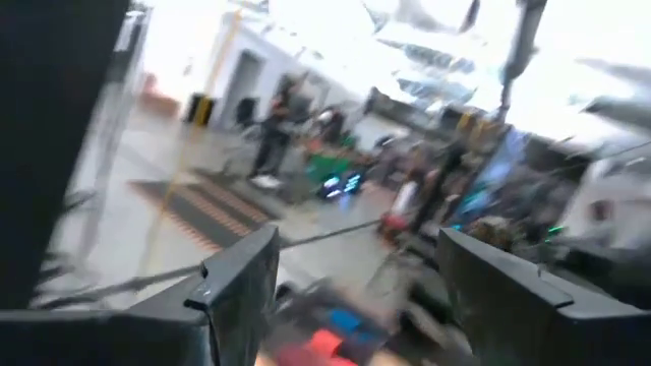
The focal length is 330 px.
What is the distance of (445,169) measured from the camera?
55.34 inches

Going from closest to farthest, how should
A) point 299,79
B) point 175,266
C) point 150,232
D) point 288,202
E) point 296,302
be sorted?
point 296,302 < point 175,266 < point 150,232 < point 288,202 < point 299,79

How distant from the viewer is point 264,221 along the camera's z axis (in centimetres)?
362.0

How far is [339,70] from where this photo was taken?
5047 millimetres

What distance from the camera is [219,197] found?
370.3 cm

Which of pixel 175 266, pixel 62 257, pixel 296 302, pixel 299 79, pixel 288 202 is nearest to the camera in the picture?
pixel 296 302

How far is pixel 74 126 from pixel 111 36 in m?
0.35

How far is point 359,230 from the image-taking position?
4.77 metres

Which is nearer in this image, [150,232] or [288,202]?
[150,232]

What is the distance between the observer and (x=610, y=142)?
13.285ft

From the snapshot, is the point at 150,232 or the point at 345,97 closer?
the point at 150,232

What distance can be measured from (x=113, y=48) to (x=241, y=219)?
2.42m

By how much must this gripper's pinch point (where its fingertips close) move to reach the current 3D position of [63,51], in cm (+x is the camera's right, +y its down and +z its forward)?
(-83.3, -44.1, 90.7)

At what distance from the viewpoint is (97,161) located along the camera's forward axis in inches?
118.84

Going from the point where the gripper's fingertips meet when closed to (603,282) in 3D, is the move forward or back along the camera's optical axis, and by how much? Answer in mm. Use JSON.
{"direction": "forward", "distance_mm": 108}

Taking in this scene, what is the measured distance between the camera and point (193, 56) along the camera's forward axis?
5.01 m

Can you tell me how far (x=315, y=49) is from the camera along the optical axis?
5.03m

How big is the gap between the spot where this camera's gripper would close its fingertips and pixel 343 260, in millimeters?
3424

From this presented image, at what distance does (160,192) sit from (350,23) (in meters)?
3.62

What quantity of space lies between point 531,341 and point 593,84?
5.32 metres

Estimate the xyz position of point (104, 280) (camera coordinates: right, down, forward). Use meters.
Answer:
(-1.205, 0.503, 1.761)

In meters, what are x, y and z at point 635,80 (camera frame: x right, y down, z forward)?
(3.696, -1.276, 3.934)

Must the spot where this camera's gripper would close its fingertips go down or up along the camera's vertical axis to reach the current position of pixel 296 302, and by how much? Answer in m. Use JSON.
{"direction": "down", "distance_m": 0.219}

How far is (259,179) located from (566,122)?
13.814 ft

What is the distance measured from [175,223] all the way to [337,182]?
2.96 m

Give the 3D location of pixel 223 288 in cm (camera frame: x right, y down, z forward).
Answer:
(-2.1, 2.0, 6.6)
